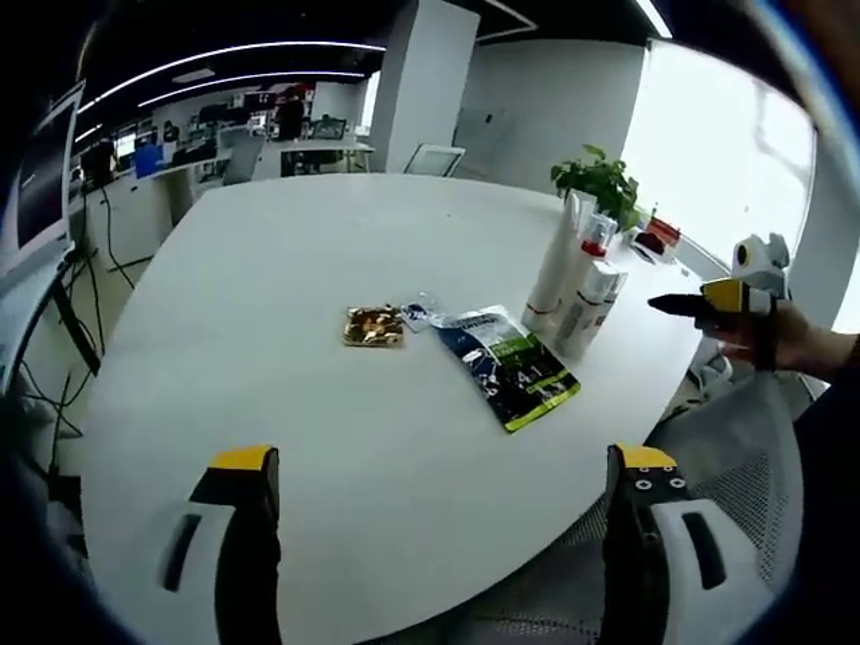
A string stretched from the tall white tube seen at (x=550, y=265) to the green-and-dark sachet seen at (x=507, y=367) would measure 12.8cm.
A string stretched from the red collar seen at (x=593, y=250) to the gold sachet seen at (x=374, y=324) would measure 27.9cm.
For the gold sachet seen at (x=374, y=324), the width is 6.7cm.
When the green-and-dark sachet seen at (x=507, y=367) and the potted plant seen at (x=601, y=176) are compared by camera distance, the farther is the potted plant.
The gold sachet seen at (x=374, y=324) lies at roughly 31.8cm from the camera.
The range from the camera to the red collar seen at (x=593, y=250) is 30.5cm.
